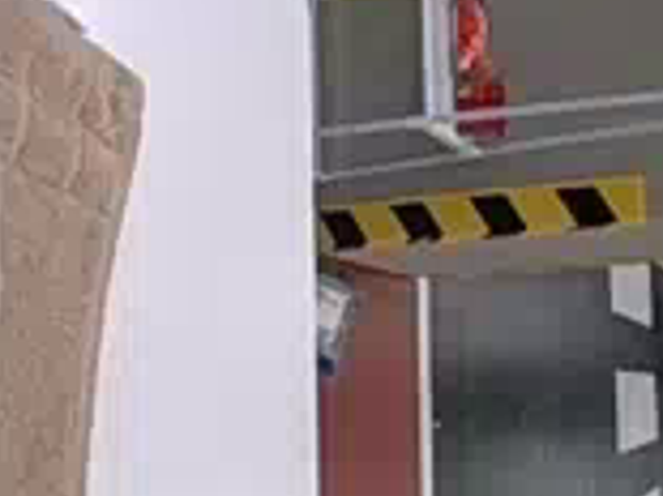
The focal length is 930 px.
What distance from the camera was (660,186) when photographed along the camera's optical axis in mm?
1956

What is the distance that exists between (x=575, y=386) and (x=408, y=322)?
8.252ft

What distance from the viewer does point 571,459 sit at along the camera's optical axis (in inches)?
195.91

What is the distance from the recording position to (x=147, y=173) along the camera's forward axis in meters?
0.422

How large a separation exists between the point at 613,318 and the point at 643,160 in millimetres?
4698

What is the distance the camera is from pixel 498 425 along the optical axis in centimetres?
381.2

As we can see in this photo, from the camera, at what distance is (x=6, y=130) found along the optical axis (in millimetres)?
325

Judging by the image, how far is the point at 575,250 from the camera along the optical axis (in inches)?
92.72

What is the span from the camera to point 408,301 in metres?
2.988

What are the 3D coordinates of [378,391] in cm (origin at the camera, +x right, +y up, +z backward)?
(13.0, -42.0, -272.0)

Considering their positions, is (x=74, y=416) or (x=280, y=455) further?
(x=280, y=455)

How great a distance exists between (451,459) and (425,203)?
1423 millimetres

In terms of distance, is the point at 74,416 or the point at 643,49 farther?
the point at 643,49

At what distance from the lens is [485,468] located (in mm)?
3613

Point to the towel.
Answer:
[14, 164]

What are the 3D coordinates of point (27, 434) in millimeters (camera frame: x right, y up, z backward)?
(-112, -68, -328)

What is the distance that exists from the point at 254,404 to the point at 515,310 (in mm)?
3785

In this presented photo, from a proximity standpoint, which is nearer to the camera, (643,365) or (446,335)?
(446,335)
